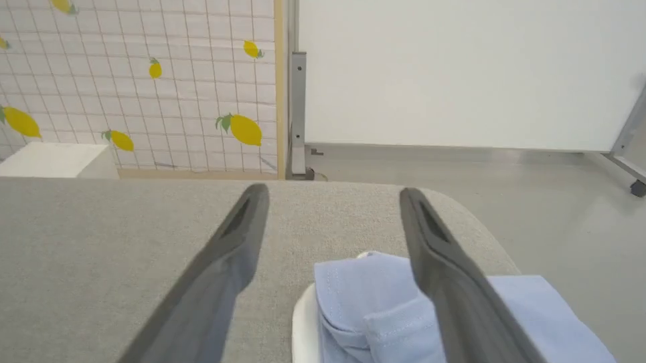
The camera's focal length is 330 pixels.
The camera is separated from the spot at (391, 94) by 39 in.
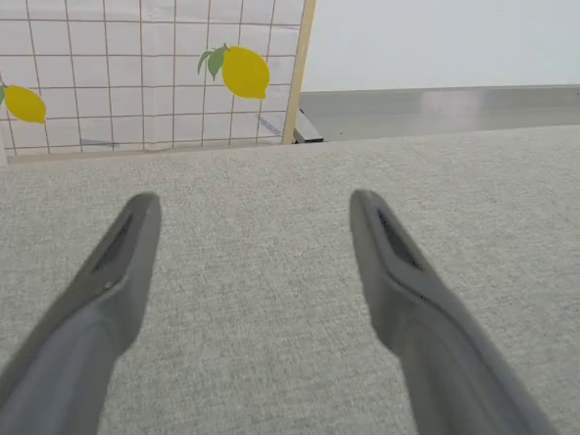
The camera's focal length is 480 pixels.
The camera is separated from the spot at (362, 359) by 7 in.
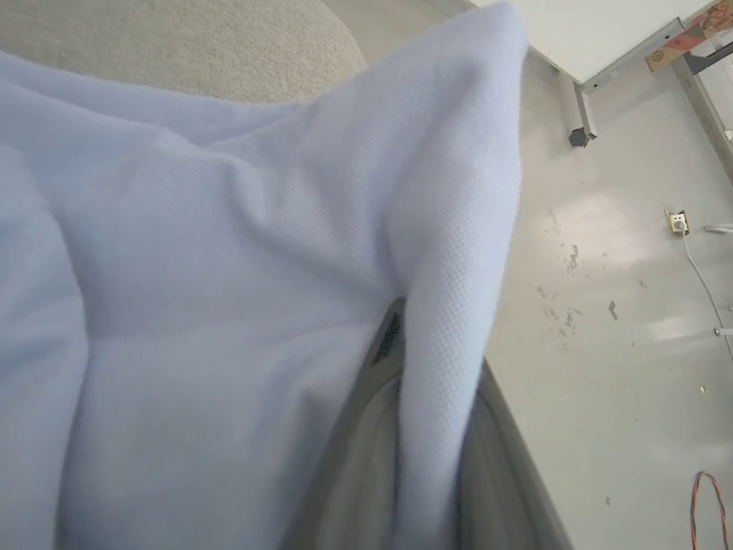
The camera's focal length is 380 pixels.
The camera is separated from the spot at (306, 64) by 10 in.
